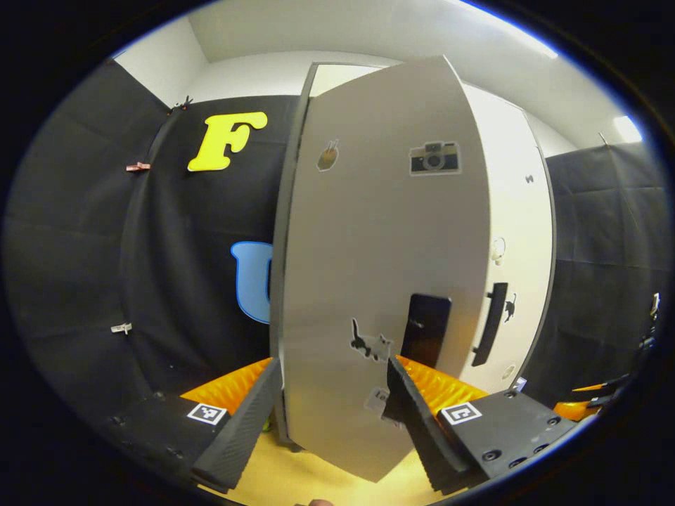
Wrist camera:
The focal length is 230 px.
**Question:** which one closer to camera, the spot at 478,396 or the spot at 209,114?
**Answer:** The spot at 478,396

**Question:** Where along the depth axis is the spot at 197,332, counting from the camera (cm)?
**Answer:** Approximately 66.0 cm

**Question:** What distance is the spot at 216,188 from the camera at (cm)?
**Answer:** Approximately 69.0 cm

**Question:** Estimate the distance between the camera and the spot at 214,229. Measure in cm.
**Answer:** Approximately 68.4 cm

